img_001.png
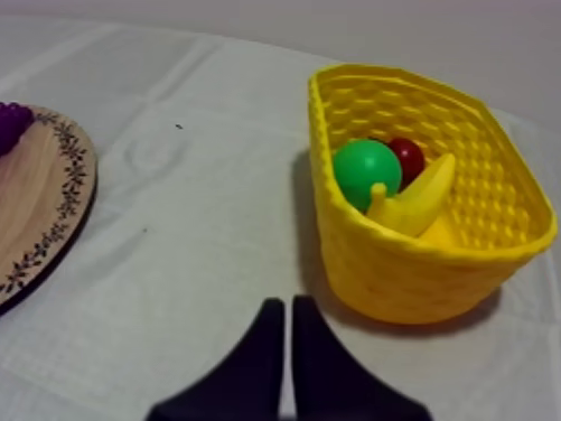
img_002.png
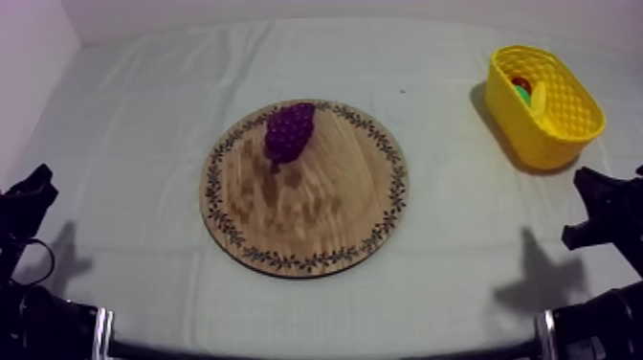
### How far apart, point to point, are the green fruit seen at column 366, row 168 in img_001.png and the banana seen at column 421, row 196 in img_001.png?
~6.0 cm

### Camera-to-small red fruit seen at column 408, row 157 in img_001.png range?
The depth is 40.5 cm.

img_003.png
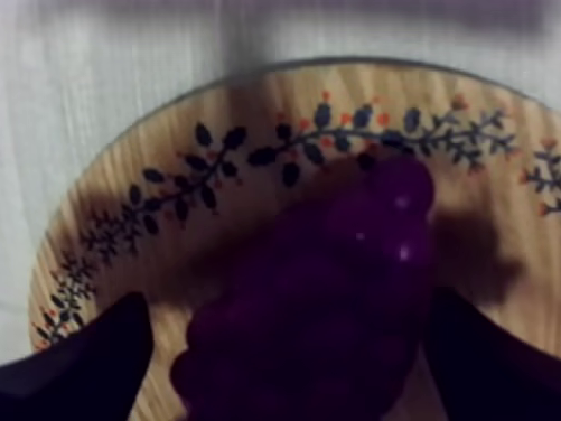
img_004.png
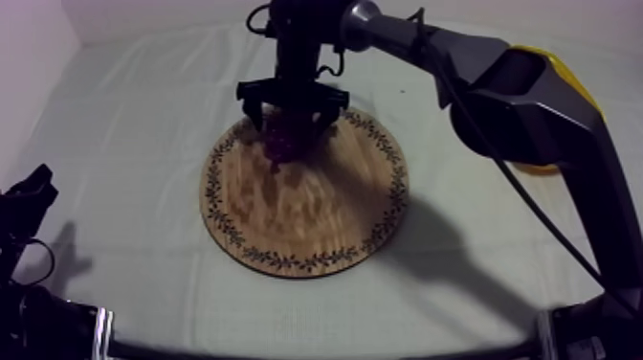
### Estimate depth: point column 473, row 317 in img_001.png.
32.8 cm.

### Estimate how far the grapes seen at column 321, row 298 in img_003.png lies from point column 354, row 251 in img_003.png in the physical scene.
Somewhere around 1.4 cm.

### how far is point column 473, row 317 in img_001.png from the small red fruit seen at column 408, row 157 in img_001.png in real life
Somewhere around 16.4 cm.

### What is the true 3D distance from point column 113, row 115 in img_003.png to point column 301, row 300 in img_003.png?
Roughly 9.0 cm.

